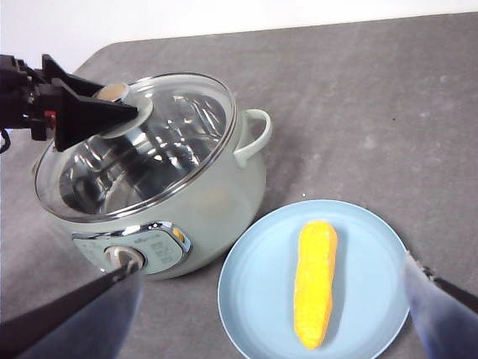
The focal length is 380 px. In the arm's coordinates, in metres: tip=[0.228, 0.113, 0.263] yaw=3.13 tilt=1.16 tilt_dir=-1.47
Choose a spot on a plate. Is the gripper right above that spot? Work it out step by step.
Plate: pixel (253, 302)
Going straight down, the gripper lands: below the picture
Offset right in the picture ≈ -0.080 m
Offset up in the picture ≈ 0.129 m
Picture right, in the arm's axes = (cos(yaw), sin(yaw)) = (cos(3.13), sin(3.13)) = (-1.000, 0.012)
Picture up, in the arm's axes = (-sin(yaw), cos(yaw)) = (-0.012, -1.000)
Move = offset right × picture right + offset up × picture up = -0.080 × (-1.000, 0.012) + 0.129 × (-0.012, -1.000) = (0.078, -0.130) m
Target = tip + move = (0.228, 0.113) + (0.078, -0.130) = (0.306, -0.017) m
Distance to move = √(0.078² + (-0.130)²) = 0.152 m
Lined up (within 0.02 m)? 0.152 ≥ 0.02, so no
